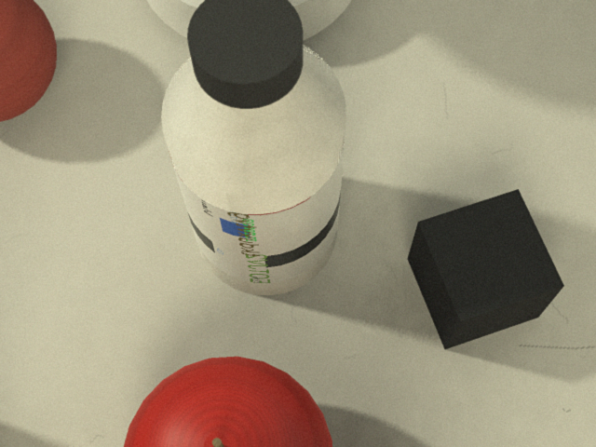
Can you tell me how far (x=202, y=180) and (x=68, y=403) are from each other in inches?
4.74

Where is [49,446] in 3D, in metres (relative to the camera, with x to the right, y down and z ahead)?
(-0.090, 0.080, 0.334)

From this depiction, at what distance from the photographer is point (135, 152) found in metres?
0.38

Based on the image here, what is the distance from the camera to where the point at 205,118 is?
256 millimetres

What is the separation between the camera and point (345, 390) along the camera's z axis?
34.1cm

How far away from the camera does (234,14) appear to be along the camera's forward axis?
24.2 centimetres

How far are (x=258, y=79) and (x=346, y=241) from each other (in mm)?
139

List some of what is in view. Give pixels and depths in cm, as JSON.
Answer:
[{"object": "bottle", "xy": [257, 144], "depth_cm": 25.6}]

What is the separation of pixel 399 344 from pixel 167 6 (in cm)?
16.6

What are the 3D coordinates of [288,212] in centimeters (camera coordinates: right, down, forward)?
(-0.3, -0.3, 28.4)

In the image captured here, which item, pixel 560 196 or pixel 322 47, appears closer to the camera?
pixel 560 196

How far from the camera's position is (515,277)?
0.32 m

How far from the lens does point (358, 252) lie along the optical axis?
1.184 feet

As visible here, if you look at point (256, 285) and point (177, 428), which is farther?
point (256, 285)

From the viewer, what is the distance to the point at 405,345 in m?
0.35

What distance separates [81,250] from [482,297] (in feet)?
0.51

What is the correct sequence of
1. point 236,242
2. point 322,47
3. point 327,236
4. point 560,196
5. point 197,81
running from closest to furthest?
point 197,81
point 236,242
point 327,236
point 560,196
point 322,47

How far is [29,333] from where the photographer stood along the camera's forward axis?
35.0 centimetres
